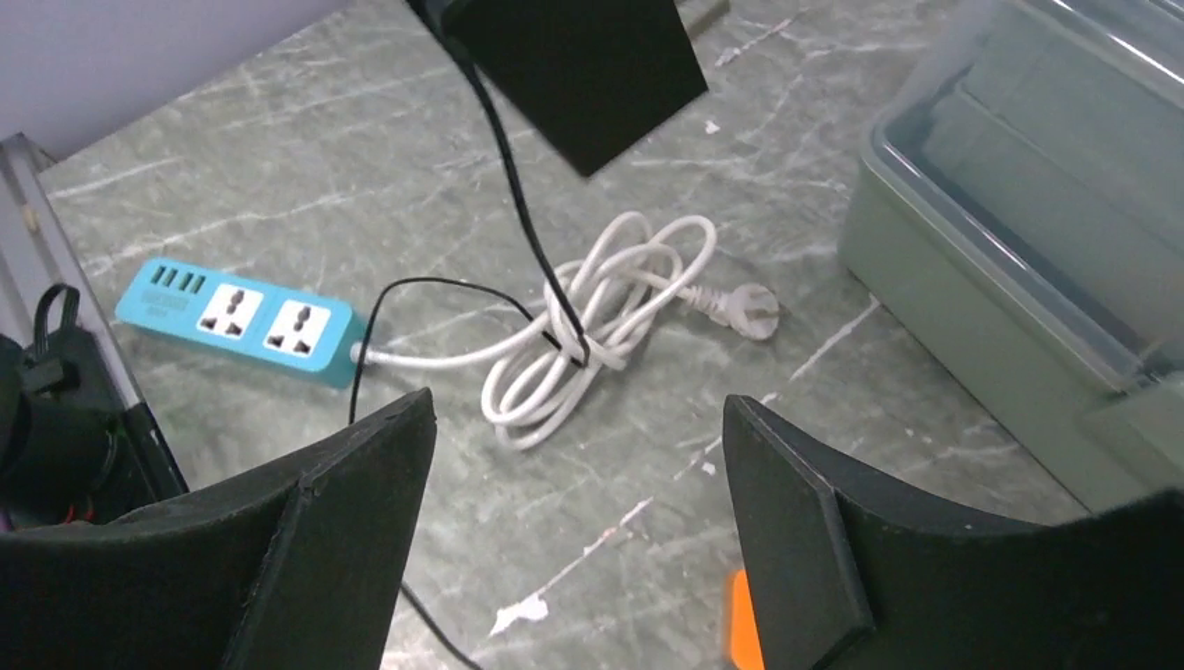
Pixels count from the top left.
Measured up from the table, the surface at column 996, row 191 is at 4.8 in.
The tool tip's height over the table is 8.6 in.
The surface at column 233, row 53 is 0.0 in above the table.
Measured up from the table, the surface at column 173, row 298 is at 1.2 in.
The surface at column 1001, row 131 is 5.8 in above the table.
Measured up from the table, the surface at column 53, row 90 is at 1.3 in.
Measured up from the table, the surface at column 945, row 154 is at 4.7 in.
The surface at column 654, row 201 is 0.0 in above the table.
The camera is 14.3 in above the table.
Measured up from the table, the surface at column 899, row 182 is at 4.3 in.
